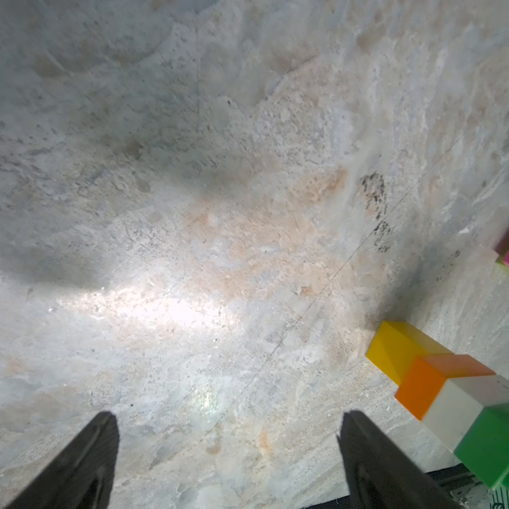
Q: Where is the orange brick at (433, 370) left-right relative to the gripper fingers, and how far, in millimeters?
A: 124 mm right
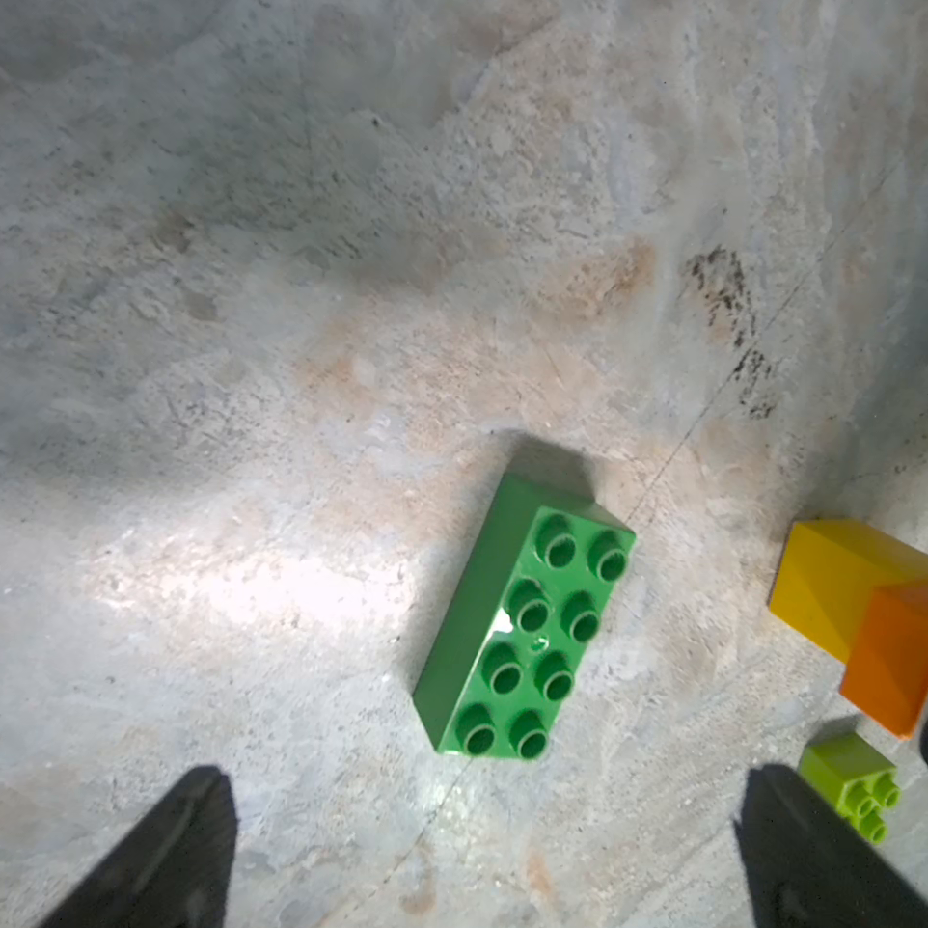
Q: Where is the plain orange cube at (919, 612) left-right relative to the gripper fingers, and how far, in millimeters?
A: 117 mm right
